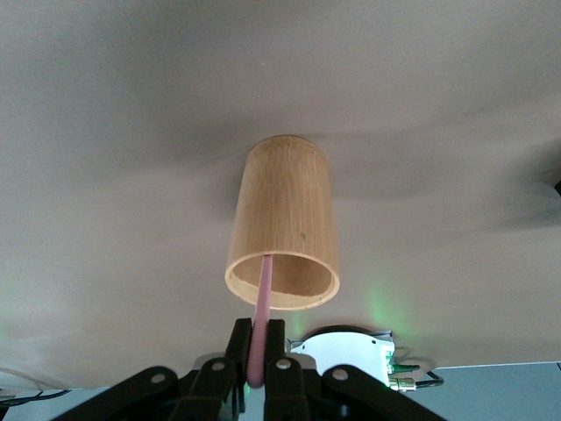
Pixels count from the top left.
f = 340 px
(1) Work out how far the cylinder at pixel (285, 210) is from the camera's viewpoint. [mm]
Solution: 242 millimeters
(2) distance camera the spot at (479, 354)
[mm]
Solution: 658 millimeters
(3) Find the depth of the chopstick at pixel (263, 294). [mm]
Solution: 177 millimeters
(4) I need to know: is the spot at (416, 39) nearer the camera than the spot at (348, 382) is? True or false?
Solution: False
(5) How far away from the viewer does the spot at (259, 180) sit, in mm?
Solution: 278 millimeters
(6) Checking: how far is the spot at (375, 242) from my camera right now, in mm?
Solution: 412 millimeters
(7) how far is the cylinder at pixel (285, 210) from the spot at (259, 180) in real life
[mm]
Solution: 48 millimeters
